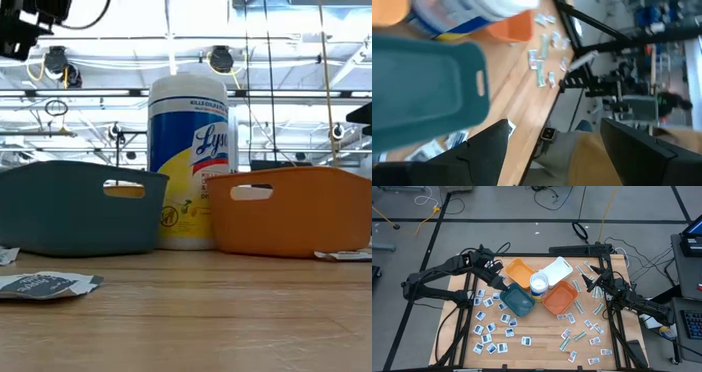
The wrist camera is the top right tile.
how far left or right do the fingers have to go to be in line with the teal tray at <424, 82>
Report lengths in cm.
left: 20.5 cm

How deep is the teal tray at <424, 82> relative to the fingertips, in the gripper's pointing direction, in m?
0.174 m

